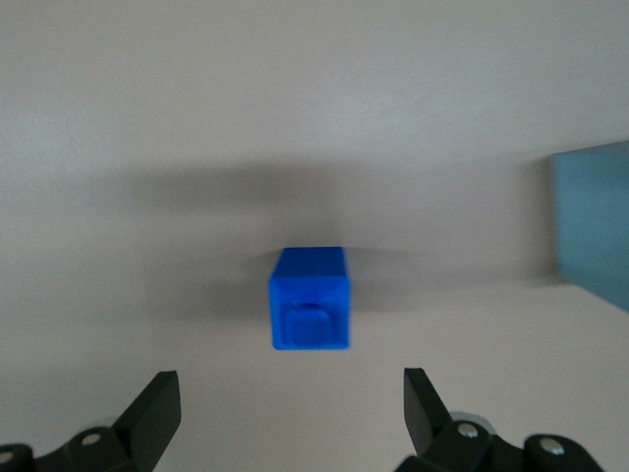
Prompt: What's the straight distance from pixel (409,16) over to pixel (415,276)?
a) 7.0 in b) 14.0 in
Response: a)

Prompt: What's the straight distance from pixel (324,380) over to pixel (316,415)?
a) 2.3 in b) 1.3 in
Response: b)

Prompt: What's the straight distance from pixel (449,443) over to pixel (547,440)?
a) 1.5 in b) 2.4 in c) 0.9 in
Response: c)

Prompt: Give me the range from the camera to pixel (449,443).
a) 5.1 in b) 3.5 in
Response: b)

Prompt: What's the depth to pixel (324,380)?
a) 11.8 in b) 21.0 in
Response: a)

